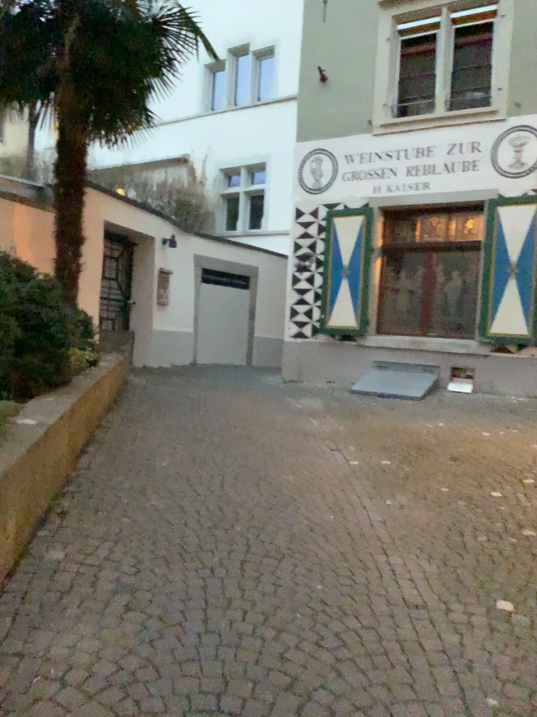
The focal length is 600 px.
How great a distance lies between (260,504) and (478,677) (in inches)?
67.9

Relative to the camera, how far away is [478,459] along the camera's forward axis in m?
4.85

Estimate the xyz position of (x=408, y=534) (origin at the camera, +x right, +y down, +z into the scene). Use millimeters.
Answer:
(790, 1032, 3350)

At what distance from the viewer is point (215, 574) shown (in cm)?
263

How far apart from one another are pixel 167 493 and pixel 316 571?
1.18 m

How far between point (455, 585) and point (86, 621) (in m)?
1.64

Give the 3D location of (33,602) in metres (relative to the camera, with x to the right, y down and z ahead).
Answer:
(-0.88, 0.95, 2.25)

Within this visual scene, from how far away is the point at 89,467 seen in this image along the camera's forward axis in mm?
3871

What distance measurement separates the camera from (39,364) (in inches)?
156

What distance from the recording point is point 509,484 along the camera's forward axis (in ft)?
13.9

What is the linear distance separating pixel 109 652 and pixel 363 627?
3.19 feet

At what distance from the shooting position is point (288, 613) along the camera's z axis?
238 centimetres

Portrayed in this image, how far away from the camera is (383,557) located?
3029mm

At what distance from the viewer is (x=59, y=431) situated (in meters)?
3.22

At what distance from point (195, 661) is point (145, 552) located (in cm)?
82

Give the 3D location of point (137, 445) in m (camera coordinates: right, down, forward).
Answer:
(-1.00, 0.72, 4.57)

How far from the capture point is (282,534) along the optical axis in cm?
317
